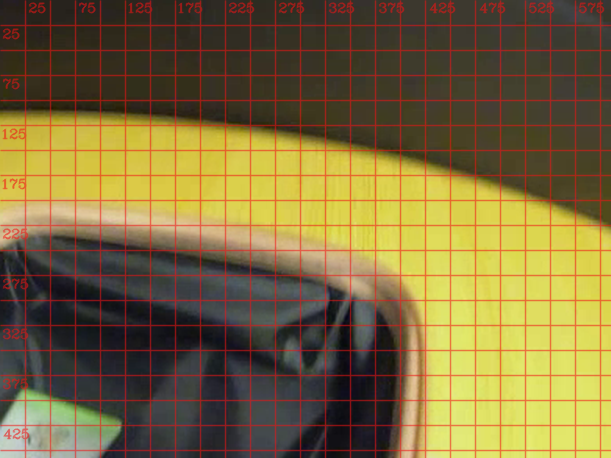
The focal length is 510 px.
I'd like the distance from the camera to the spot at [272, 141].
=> approximately 45.1 cm
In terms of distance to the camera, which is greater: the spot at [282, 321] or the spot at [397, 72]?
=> the spot at [397, 72]
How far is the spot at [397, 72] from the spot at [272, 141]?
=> approximately 14.3 cm
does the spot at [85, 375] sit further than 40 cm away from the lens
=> no
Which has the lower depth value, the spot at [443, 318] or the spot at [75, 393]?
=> the spot at [75, 393]
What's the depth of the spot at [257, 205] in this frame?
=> approximately 37.2 cm
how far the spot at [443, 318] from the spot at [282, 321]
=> approximately 13.3 cm
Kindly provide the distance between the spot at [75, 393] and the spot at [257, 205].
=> approximately 20.9 cm
